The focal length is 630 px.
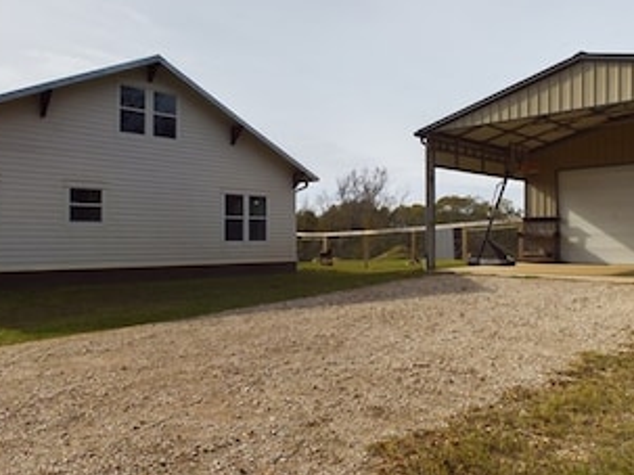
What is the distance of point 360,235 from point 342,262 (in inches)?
62.0

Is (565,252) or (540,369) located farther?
(565,252)

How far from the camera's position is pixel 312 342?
639cm

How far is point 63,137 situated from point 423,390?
404 inches

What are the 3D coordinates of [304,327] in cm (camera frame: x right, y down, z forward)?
(-16, 97, 721)

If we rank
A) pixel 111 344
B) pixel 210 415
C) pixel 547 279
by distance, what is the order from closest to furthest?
pixel 210 415 < pixel 111 344 < pixel 547 279

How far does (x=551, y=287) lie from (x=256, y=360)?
7051 mm

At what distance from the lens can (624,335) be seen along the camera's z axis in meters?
6.82

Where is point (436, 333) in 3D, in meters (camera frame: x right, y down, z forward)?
(1.22, 0.97, 6.87)

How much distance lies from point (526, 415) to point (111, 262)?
10.8 meters

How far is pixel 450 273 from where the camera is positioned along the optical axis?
46.0 ft

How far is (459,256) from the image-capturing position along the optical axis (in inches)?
813

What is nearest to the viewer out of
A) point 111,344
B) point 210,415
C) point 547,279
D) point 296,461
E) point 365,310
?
point 296,461

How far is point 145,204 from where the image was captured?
45.3 ft

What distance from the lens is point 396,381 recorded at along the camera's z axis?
496 cm

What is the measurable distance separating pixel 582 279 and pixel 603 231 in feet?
16.1

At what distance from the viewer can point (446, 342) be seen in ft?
21.1

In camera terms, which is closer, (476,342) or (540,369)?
(540,369)

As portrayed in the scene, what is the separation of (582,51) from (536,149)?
20.0 ft

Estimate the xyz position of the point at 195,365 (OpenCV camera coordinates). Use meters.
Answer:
(-1.04, 1.06, 5.42)

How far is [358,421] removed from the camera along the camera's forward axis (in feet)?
13.3

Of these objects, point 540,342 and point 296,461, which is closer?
point 296,461

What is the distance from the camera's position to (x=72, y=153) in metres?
12.6
